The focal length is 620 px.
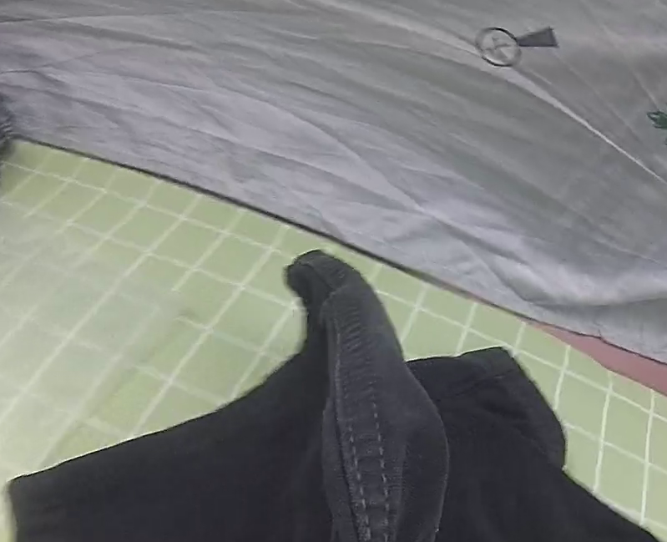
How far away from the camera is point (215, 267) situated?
0.442 meters

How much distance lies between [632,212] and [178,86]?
1.164 ft

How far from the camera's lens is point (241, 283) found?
434 mm

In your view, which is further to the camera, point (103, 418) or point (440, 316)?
point (440, 316)

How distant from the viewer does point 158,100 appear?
495 mm

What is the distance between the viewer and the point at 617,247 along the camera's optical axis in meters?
0.391

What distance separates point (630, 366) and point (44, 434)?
403 mm

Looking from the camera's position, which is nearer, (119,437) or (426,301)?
(119,437)

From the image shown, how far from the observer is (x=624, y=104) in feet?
1.121

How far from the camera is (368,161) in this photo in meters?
0.454

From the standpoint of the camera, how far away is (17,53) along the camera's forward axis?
52.1 centimetres

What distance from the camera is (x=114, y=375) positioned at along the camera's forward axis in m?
0.357

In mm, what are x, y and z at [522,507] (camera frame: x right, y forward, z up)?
(110, 326, -133)

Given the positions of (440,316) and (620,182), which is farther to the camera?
(440,316)

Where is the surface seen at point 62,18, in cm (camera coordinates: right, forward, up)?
(-24.2, 49.4, 24.3)

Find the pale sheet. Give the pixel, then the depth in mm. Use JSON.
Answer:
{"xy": [458, 88], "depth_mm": 395}

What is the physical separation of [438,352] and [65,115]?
15.42 inches

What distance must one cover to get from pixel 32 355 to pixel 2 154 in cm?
25.4
